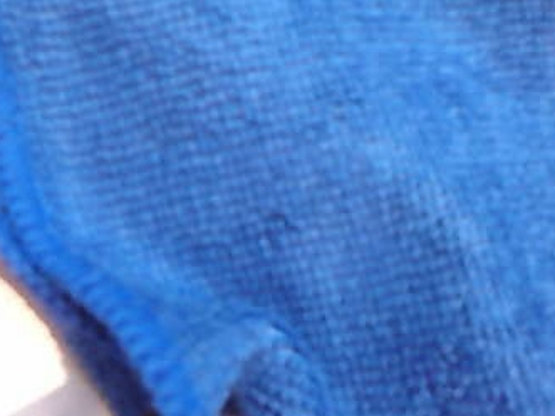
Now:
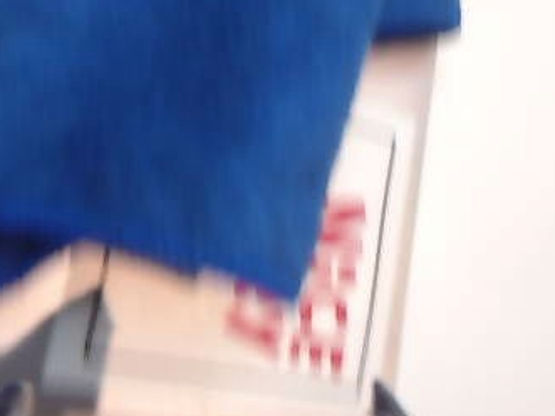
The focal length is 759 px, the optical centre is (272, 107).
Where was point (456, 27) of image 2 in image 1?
out of view
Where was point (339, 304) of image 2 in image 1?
out of view
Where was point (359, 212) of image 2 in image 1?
out of view
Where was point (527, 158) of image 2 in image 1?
out of view
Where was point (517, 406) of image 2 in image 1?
out of view
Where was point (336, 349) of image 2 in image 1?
out of view
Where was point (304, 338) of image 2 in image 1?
out of view
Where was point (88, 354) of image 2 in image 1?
out of view
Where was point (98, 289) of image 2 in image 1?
out of view
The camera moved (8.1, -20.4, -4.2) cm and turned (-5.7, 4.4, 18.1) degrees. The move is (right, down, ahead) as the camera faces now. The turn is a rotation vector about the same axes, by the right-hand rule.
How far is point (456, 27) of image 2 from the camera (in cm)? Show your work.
In image 1: out of view, so can't triangulate
Depth ≈ 22.9 cm
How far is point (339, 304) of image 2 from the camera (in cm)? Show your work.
In image 1: out of view, so can't triangulate
Depth ≈ 21.5 cm
